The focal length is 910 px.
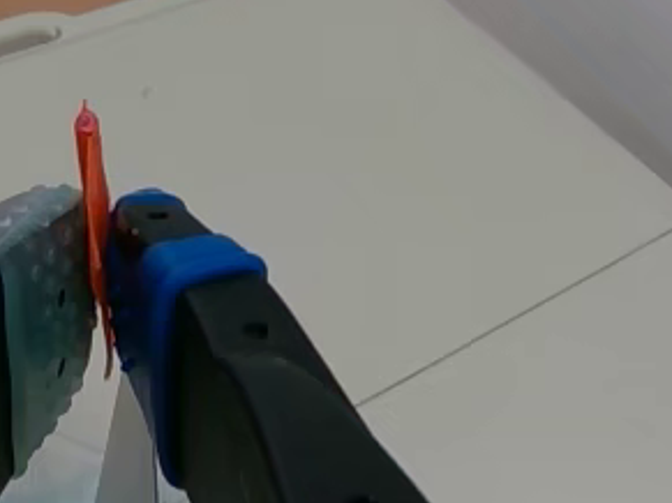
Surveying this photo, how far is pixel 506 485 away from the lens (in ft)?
1.21

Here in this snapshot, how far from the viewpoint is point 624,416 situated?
400 mm

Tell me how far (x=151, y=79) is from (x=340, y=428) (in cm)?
41.5

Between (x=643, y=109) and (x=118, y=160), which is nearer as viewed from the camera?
(x=118, y=160)

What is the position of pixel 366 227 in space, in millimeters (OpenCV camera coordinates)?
(13, -12, 434)

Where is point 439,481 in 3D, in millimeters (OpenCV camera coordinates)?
(39, 88, 364)

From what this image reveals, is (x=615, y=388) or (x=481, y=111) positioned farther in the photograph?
(x=481, y=111)

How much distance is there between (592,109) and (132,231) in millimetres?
622

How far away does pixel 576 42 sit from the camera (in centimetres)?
67.5

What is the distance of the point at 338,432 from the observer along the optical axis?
0.244 ft

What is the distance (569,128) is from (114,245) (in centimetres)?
41.4

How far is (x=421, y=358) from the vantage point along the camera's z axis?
0.40 metres

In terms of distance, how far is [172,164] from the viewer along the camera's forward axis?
433 millimetres

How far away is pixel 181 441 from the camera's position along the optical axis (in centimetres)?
10.3

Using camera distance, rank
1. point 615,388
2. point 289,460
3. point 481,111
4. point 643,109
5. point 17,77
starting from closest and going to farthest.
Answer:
point 289,460, point 615,388, point 17,77, point 481,111, point 643,109

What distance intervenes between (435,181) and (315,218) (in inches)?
2.68

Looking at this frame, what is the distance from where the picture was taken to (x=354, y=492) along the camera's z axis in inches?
2.66
